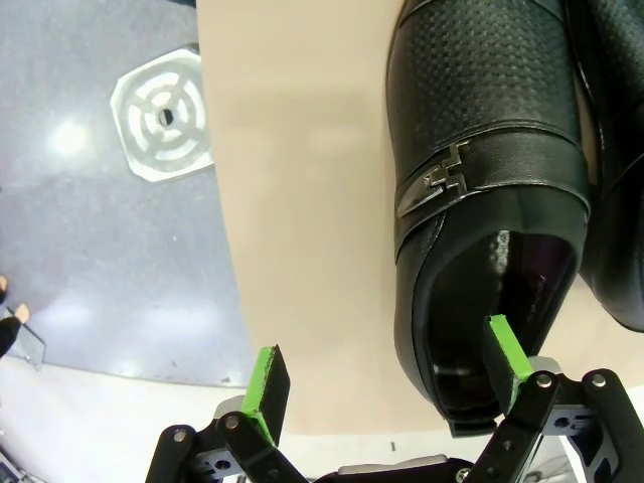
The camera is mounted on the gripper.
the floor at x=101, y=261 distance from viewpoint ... 1.329 m
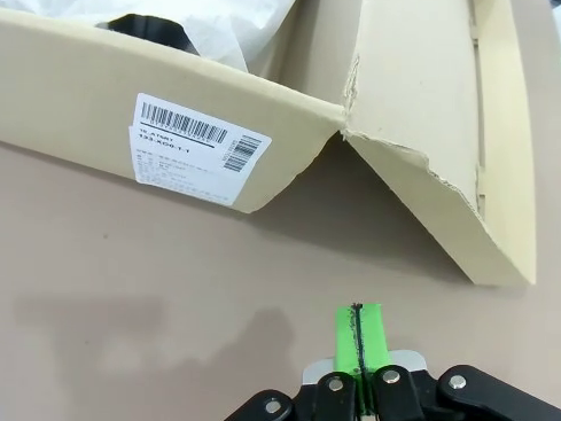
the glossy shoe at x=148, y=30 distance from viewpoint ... 0.112 m
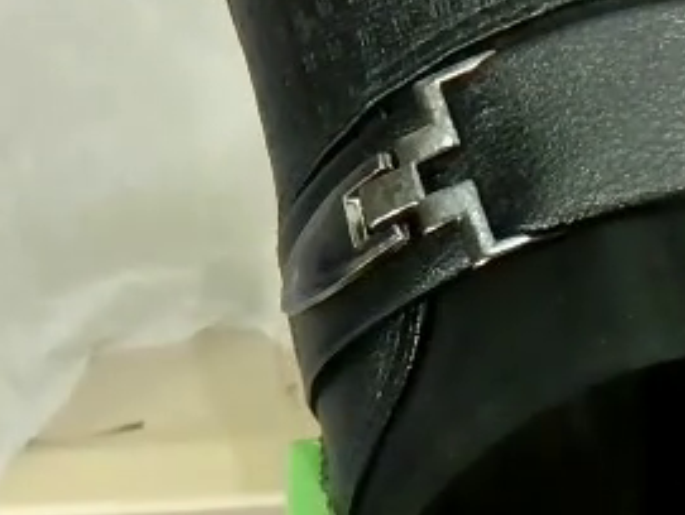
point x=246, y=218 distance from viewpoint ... 0.347 m
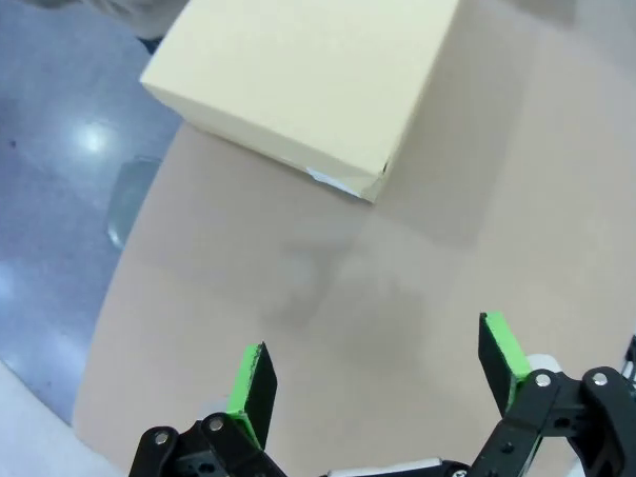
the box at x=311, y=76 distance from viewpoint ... 0.271 m
